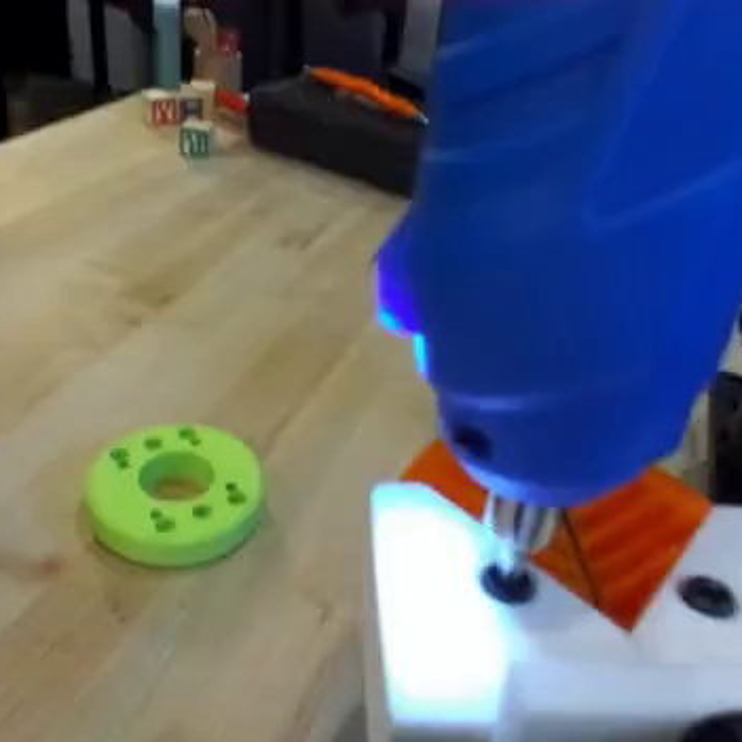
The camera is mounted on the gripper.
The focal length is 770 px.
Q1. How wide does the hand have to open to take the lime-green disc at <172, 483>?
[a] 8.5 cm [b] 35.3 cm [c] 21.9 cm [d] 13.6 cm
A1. a

